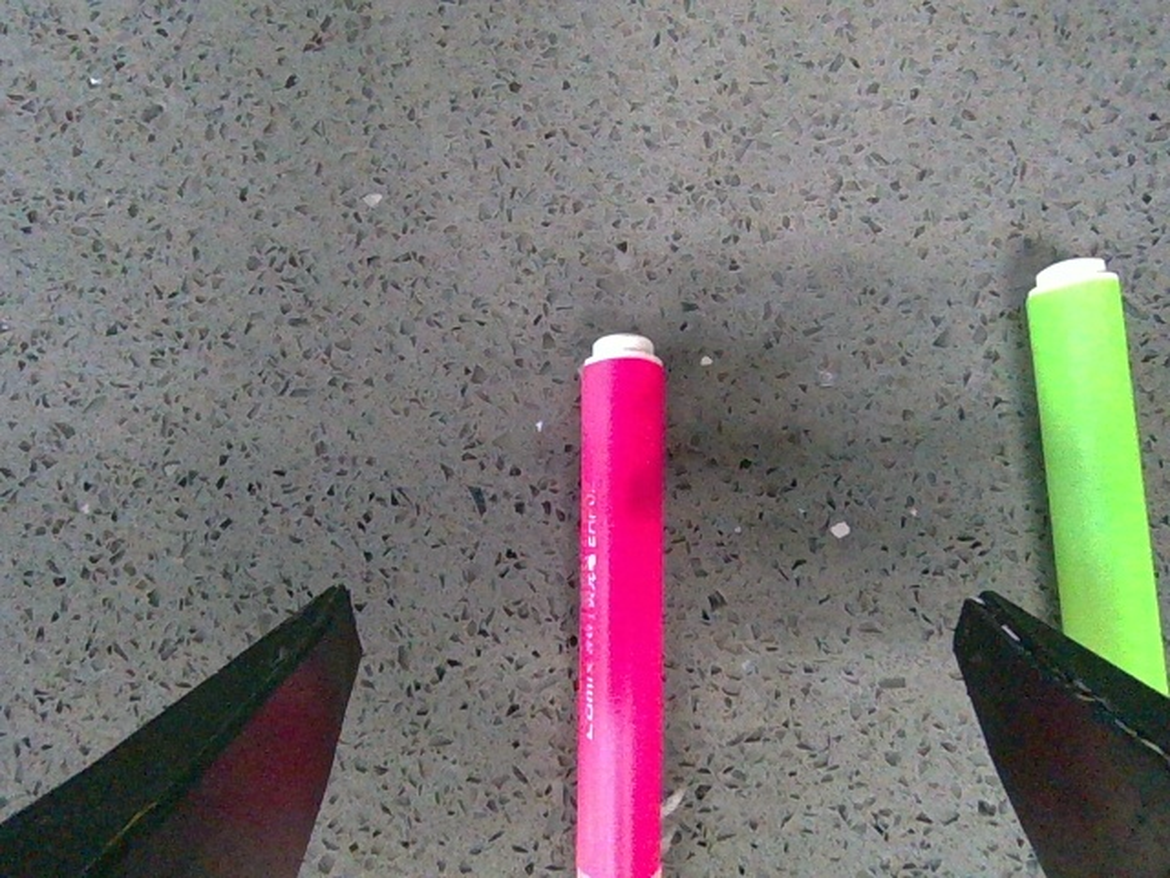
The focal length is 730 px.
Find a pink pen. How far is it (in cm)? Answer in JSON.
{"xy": [624, 379], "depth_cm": 13.0}
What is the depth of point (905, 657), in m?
0.134
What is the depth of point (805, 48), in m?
0.152
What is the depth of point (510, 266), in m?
0.147
